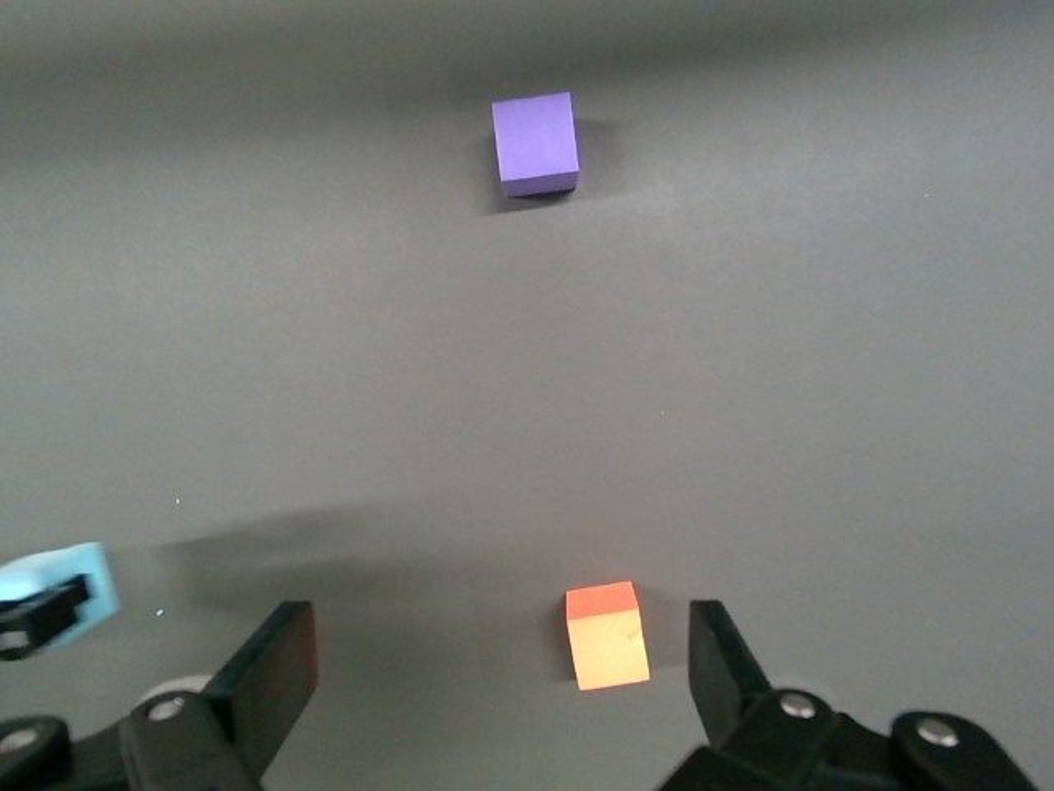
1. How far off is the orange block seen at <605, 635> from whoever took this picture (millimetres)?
529 mm
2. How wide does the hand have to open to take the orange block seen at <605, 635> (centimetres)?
6.3 cm
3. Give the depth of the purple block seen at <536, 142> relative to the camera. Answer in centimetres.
48.6 cm
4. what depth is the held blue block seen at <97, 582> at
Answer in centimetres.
48.2 cm
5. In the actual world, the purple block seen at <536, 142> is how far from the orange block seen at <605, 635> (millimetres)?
399 mm
